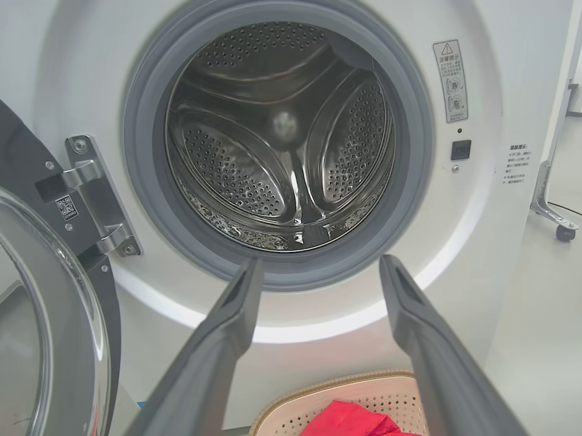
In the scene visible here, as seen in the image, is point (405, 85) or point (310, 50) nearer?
point (405, 85)

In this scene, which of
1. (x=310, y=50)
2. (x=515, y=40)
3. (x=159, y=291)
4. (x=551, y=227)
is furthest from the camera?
(x=551, y=227)

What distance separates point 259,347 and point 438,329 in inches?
14.24

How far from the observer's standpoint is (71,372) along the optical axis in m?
0.229

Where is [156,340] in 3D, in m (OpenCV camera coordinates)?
(-0.169, 0.156, 0.377)

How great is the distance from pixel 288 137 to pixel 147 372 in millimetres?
482

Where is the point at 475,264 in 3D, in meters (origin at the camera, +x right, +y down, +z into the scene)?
(0.231, 0.059, 0.347)

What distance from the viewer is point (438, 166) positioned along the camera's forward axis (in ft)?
1.029

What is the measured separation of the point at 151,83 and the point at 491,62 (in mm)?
310

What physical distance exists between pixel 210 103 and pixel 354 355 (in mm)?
540

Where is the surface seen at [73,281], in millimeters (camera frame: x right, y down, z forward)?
(-133, 39, 187)

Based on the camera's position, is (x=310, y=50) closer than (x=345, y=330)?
No

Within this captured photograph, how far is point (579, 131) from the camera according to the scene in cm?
203.9

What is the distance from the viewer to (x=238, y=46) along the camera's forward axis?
0.555m

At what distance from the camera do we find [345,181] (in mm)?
643

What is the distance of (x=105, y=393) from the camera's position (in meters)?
0.206

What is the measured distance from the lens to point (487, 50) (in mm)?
257

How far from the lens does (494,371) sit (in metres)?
0.507

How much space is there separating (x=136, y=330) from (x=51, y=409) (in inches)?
6.12

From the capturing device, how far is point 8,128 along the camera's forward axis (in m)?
0.231

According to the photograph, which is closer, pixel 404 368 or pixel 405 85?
pixel 405 85

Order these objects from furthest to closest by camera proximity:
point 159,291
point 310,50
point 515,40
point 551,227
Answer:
point 551,227 → point 310,50 → point 159,291 → point 515,40

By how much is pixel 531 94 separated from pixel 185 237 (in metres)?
0.387
